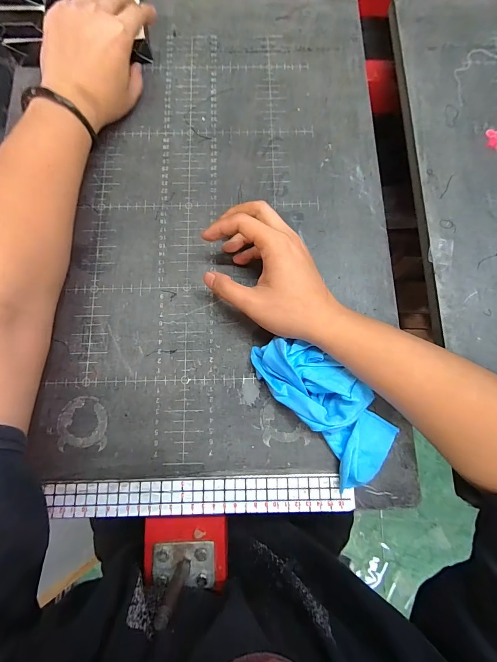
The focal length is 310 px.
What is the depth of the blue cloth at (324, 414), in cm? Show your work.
Edges: (274, 338), (374, 478)
Real size ≈ 16.4 cm
Size in pixels = √((374 - 274)² + (478 - 338)²) = 172 px
Distance from the camera = focal length × real size / size in pixels = 310 × 16.4 / 172 = 29.6 cm
